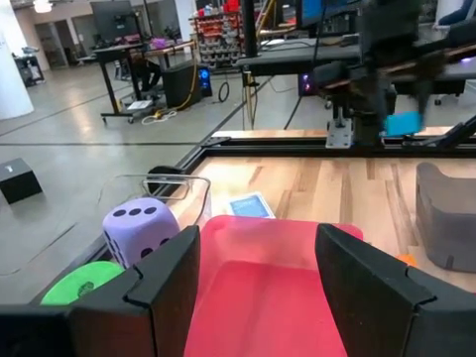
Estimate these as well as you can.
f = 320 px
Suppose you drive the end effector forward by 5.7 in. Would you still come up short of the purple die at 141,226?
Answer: Yes.
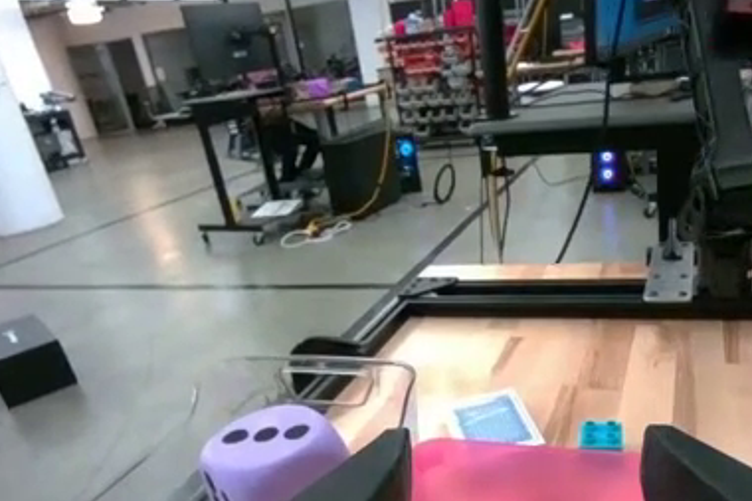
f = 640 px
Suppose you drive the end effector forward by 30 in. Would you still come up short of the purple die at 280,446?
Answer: No.
